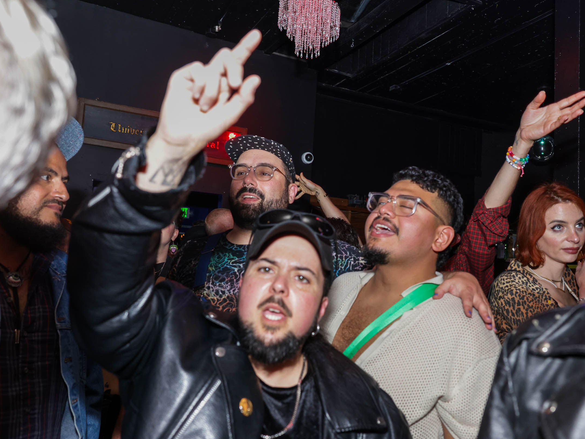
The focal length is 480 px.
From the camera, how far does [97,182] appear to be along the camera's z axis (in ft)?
18.9

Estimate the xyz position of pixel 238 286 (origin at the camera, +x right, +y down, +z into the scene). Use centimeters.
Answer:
(-29, 37, 266)

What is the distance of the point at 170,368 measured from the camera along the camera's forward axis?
1462 mm

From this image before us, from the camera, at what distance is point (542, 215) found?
2995 mm

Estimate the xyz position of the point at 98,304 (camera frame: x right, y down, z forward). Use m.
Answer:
(-0.52, 0.23, 1.33)

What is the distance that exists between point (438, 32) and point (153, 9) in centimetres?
339

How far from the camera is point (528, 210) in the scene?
3108mm

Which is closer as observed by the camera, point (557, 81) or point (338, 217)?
point (557, 81)

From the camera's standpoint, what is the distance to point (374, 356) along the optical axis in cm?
217

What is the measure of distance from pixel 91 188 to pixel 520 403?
535 centimetres

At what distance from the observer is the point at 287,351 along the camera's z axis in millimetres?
1663

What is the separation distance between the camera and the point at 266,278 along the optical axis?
179 centimetres

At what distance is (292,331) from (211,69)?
0.92 meters

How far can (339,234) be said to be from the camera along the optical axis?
4.07 meters

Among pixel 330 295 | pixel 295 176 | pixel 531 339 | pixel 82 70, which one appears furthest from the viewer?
pixel 82 70

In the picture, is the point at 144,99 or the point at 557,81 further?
the point at 144,99

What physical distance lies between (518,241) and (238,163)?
1.91m

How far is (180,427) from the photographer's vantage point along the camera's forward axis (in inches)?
54.9

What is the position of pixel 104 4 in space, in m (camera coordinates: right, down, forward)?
(-2.13, -2.43, 5.73)

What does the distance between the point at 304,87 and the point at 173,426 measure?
6.04 meters

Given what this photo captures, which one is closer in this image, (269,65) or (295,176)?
(295,176)

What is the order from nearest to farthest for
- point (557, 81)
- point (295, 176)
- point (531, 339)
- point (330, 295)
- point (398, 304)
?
point (531, 339)
point (398, 304)
point (330, 295)
point (557, 81)
point (295, 176)

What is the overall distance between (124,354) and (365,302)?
4.90ft
